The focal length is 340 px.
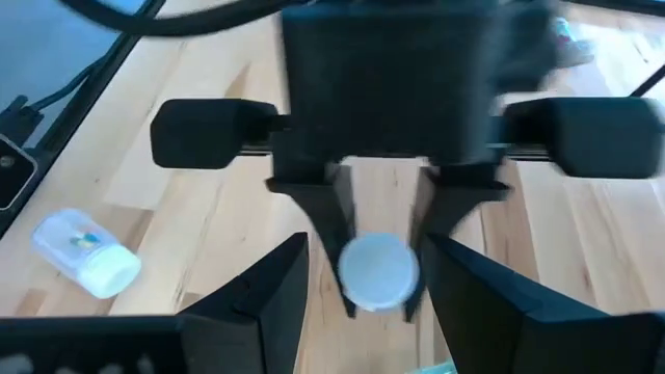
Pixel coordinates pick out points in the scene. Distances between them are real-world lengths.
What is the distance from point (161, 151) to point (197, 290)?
0.465 feet

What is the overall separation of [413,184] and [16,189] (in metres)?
0.304

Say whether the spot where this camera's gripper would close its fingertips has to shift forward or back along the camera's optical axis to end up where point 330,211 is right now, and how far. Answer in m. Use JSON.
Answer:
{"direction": "forward", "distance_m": 0.029}

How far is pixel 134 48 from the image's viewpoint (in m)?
0.350

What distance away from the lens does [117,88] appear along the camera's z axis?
319mm

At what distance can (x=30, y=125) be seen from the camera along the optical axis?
26.0 cm

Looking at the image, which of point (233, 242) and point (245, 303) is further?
point (233, 242)

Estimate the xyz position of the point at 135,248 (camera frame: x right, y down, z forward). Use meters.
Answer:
(-0.149, 0.045, 0.243)

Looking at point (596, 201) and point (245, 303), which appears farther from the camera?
point (596, 201)

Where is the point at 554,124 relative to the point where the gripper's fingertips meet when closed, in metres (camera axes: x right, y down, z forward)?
(0.068, -0.042, 0.013)

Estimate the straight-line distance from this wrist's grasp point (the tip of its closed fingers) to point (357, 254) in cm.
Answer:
2.6

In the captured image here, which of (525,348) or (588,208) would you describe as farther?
(588,208)

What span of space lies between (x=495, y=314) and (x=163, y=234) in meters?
0.247

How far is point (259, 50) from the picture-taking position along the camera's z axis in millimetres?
368

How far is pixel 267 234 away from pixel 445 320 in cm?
19.1

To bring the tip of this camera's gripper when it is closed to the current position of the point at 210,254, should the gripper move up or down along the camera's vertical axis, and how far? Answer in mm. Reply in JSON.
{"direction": "down", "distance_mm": 30}

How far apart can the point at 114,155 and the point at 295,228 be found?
167 millimetres

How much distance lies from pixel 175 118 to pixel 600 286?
32.2 centimetres

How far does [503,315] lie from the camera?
0.207 feet

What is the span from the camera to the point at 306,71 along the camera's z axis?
0.077 m

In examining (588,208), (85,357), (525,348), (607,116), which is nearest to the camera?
(85,357)

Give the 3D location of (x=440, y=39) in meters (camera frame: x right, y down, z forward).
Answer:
(0.021, -0.030, 0.069)

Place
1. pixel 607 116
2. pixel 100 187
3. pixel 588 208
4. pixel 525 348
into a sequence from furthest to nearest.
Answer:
pixel 588 208, pixel 100 187, pixel 607 116, pixel 525 348

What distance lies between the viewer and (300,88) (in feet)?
0.259

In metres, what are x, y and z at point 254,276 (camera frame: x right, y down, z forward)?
(-0.019, 0.020, 0.074)

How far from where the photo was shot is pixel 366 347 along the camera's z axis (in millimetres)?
226

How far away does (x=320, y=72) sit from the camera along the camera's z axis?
7.6 centimetres
